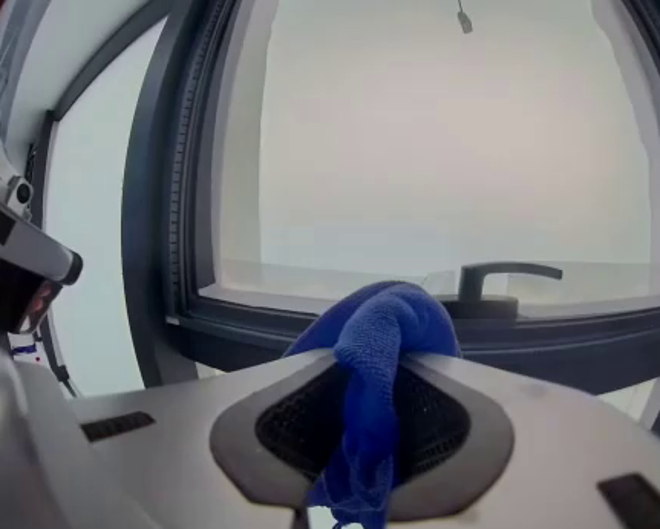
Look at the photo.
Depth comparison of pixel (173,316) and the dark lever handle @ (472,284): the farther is pixel (173,316).
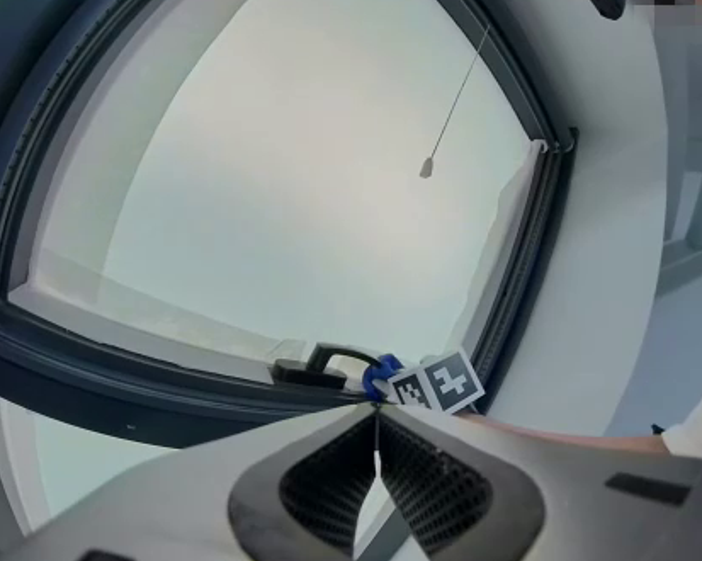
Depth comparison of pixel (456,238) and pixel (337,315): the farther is pixel (456,238).
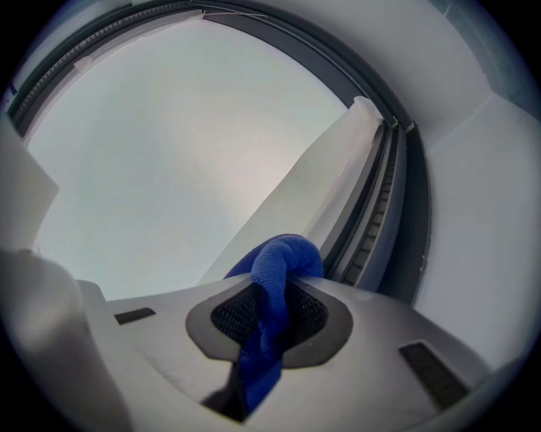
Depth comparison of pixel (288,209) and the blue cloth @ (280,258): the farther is pixel (288,209).
